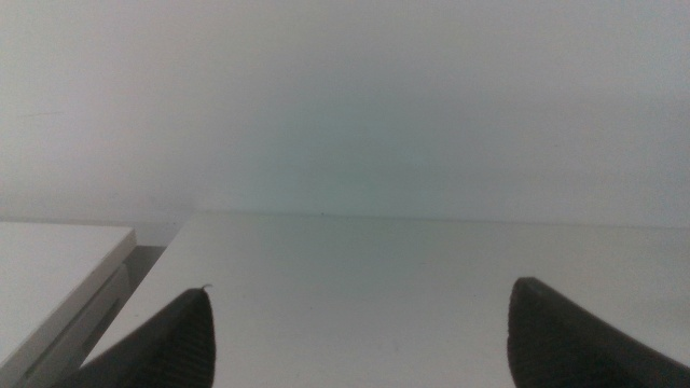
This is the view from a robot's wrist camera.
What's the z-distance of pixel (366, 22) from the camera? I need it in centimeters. 55.6
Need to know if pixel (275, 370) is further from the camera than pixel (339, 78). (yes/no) no
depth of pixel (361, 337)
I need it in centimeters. 42.9
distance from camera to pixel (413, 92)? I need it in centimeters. 58.6
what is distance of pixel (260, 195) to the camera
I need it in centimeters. 64.8
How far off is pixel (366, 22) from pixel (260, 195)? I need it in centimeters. 25.8
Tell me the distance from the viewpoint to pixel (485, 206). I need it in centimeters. 64.4
